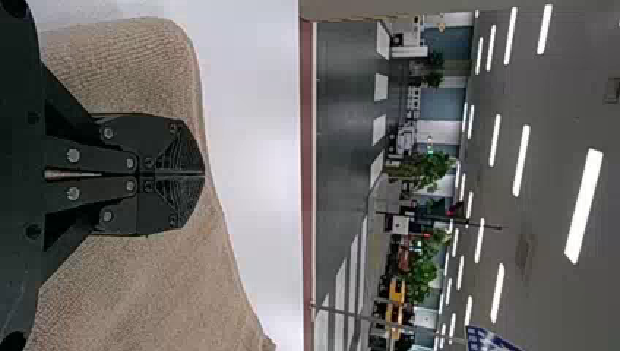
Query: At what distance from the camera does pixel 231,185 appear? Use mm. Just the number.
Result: 352
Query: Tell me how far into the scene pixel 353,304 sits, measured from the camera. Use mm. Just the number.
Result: 5820
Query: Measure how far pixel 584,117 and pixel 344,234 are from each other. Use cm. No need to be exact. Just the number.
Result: 328
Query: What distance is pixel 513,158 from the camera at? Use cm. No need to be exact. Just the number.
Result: 611
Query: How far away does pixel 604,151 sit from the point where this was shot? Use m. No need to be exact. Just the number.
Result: 3.12
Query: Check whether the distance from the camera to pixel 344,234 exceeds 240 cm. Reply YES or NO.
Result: YES
